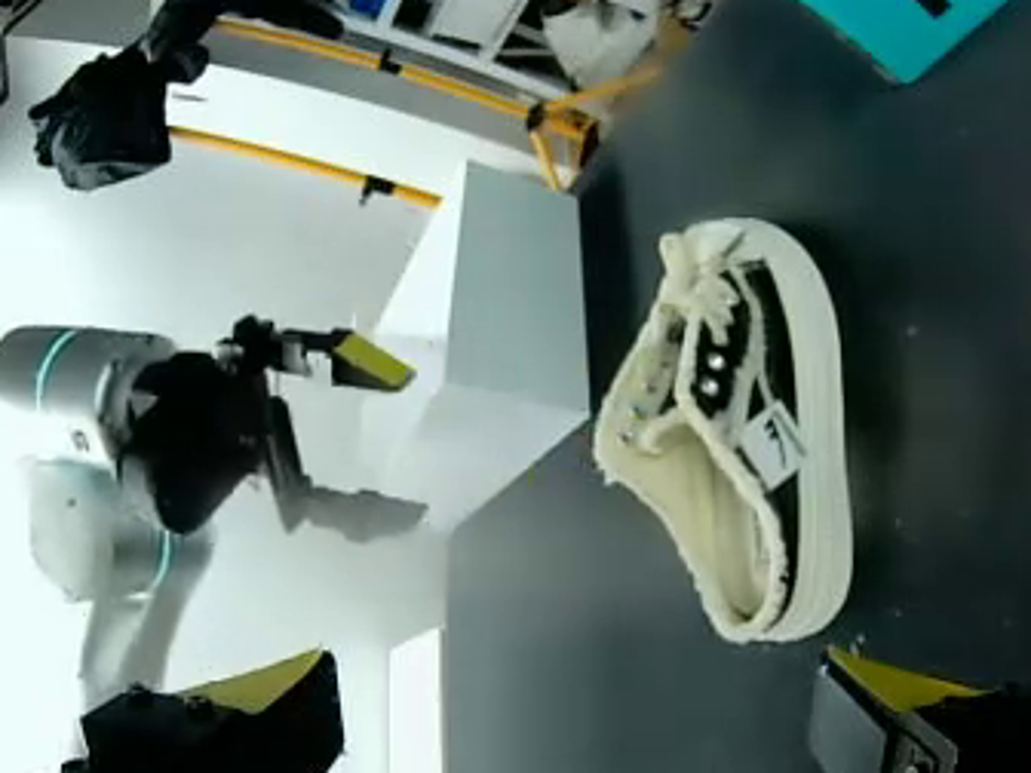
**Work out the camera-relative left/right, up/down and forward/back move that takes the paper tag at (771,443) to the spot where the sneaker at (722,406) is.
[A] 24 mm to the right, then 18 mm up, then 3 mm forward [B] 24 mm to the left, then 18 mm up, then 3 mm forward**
[B] 24 mm to the left, then 18 mm up, then 3 mm forward

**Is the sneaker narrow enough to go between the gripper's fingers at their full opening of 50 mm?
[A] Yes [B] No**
[B] No

